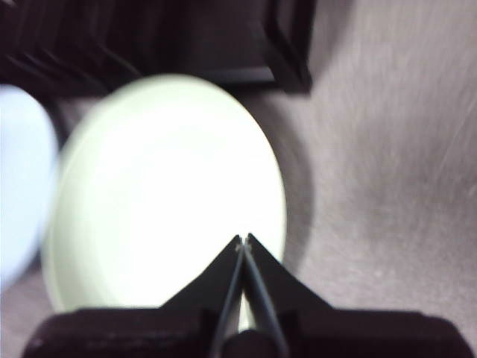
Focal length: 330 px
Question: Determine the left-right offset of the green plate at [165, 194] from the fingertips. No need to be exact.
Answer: Left: 0.06m

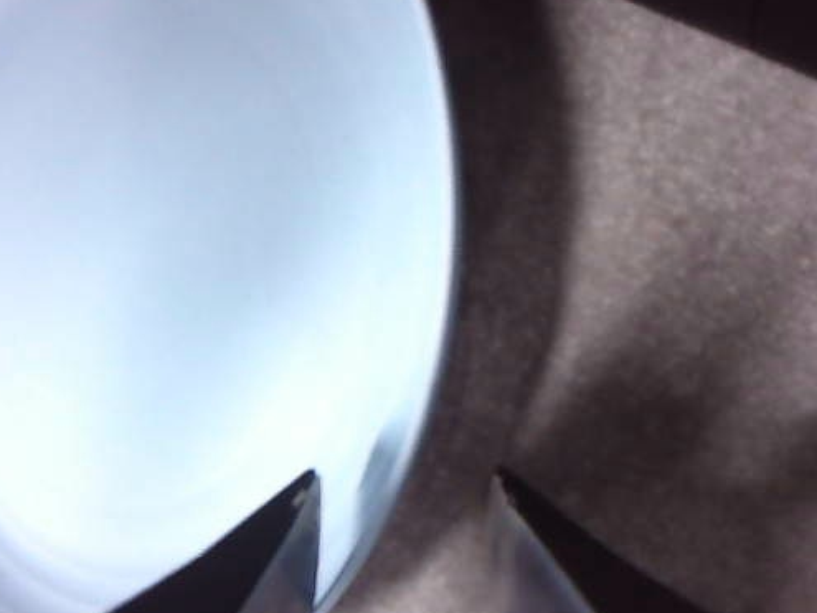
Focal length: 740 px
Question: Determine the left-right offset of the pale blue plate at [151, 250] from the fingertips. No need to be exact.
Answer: Left: 0.06m

